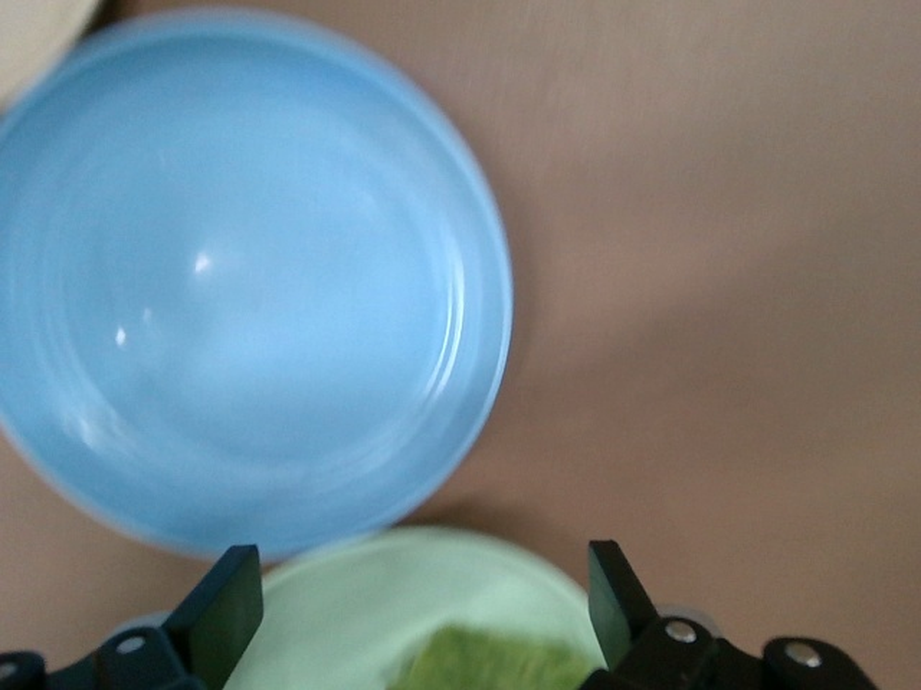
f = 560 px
Q: From the fingertips, how far forward (along the gripper axis) is the plate at (256, 276), in mm? No need to be exact.
A: 74 millimetres.
Q: Is the plate at (256, 276) on the left or right of the gripper as seen in the photo?
A: Left.
Q: Do the fingers need to come up or go down in the wrist cam's view to aim at the plate at (256, 276)?
A: Up.
